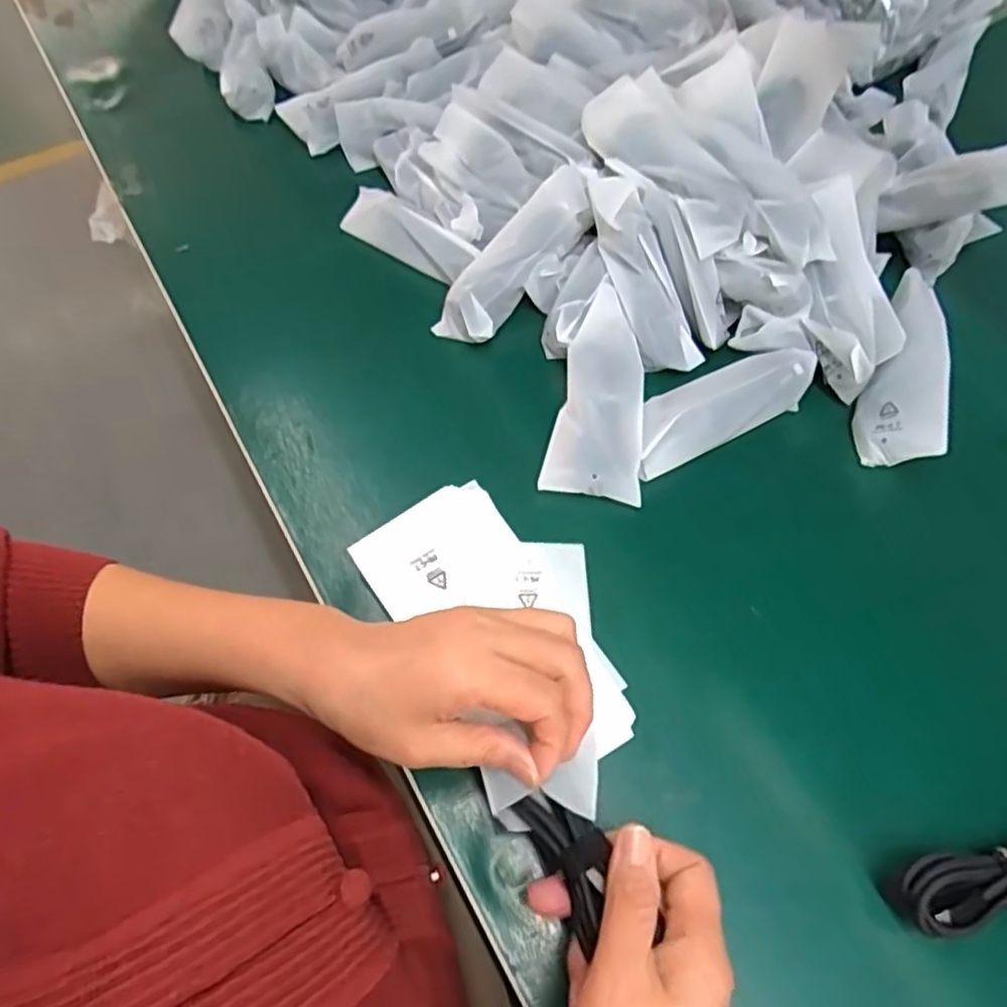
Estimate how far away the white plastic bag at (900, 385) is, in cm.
46.5
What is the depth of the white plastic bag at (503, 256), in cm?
49.7
